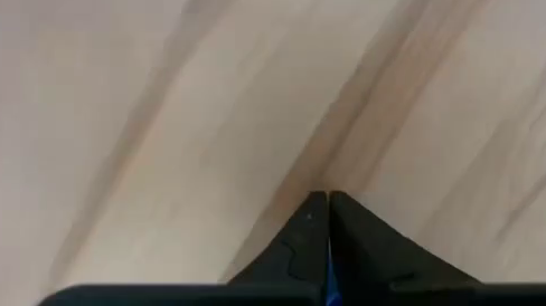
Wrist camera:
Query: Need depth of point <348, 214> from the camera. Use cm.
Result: About 8.4 cm
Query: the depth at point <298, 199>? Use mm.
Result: About 111 mm
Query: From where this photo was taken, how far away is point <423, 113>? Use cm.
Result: About 10.3 cm
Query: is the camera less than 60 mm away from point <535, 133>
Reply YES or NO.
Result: NO
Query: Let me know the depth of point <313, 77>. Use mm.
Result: About 101 mm
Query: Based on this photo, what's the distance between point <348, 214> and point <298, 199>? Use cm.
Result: About 2.9 cm
